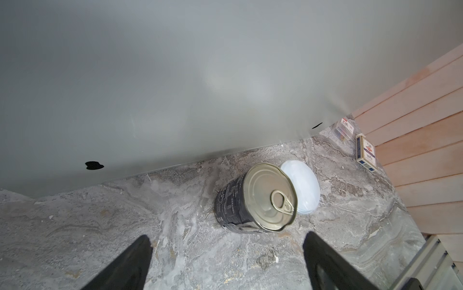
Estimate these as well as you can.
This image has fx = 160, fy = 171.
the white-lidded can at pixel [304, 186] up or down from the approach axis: down
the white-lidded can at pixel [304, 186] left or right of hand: right
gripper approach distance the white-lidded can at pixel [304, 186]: 128 mm
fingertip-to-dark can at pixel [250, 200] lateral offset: 27 mm to the right
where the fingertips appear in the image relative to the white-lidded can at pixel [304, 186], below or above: below
